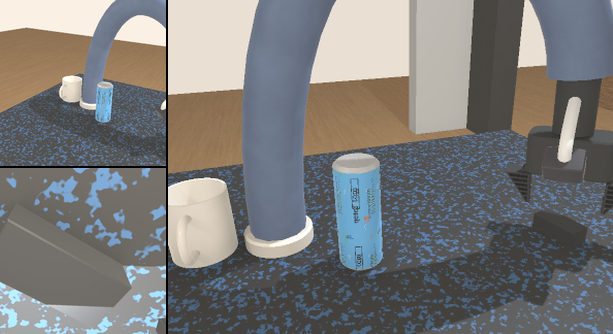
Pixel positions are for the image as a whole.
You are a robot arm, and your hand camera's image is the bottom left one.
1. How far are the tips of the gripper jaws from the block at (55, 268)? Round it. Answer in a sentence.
The gap is 1 inch.
